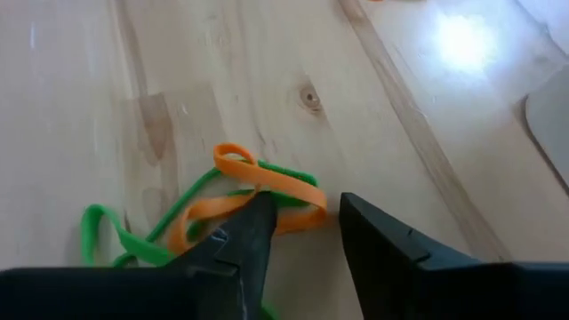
What's the distance from my viewpoint to the surface at (531,206) in millimeters? A rough figure will do. Answer: Roughly 119 millimetres
What's the distance to the surface at (247,25) from the camera position in millimeters? A rough figure will do. Answer: Roughly 143 millimetres
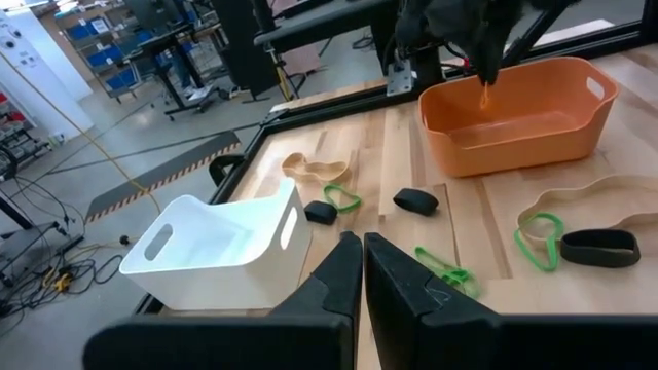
What's the distance from my viewpoint to the surface at (59,227) in millimeters? A rough figure will do. Answer: Roughly 2699 millimetres
What's the distance to the surface at (99,204) from the camera position in millimeters? A rough figure will do. Answer: Roughly 2978 millimetres
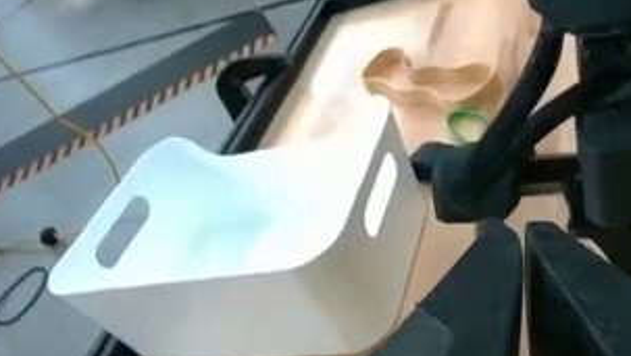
What's the distance from my viewpoint to the surface at (194,157) in millimeters? A rough figure will do. Answer: Roughly 498 millimetres
What's the distance to the surface at (253,103) from the camera position in millimeters? A rough figure will do. Answer: Roughly 644 millimetres
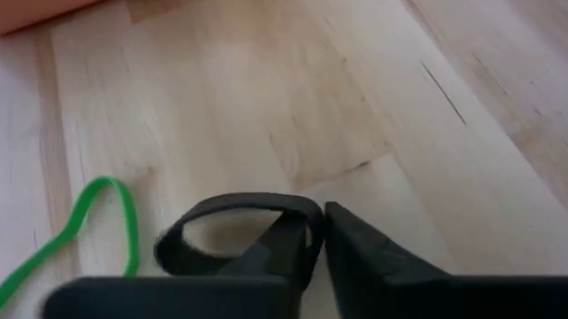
What's the distance from my viewpoint to the surface at (273,266) in millimeters? A rough figure will do. Answer: Roughly 61 millimetres
What's the distance to the surface at (264,152) from the camera position in millimeters? A rough figure will do. Answer: Roughly 126 millimetres
